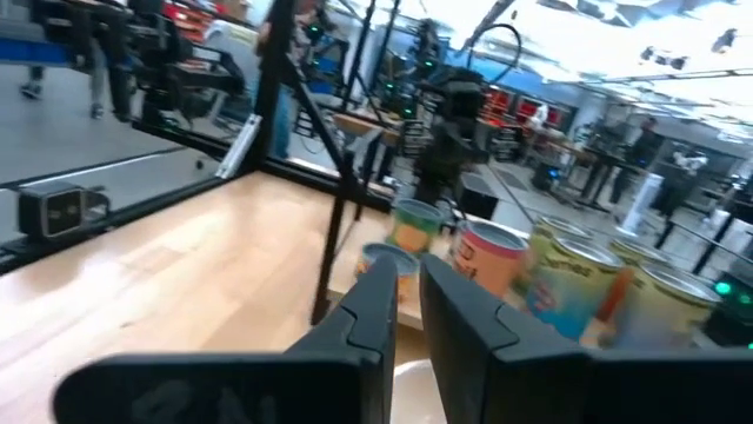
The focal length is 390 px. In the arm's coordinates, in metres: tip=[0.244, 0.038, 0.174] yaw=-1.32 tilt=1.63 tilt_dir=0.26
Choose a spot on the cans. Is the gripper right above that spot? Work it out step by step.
Cans: pixel (488, 265)
Spot straight below the gripper: below the picture
Error right in the picture: about 0.130 m
Error up in the picture: about 0.248 m
Picture right, in the arm's axes = (cos(yaw), sin(yaw)) = (cos(-1.32), sin(-1.32)) = (0.248, -0.969)
Picture up, in the arm's axes = (-sin(yaw), cos(yaw)) = (0.969, 0.248)
Move = error right * picture right + error up * picture up = 0.130 * (0.248, -0.969) + 0.248 * (0.969, 0.248) = (0.273, -0.064) m
Goal = tip + move = (0.244, 0.038) + (0.273, -0.064) = (0.517, -0.026) m
Length of the move = sqrt(0.273^2 + (-0.064)^2) = 0.280 m
Lined up (within 0.02 m)? 0.280 >= 0.02, so no
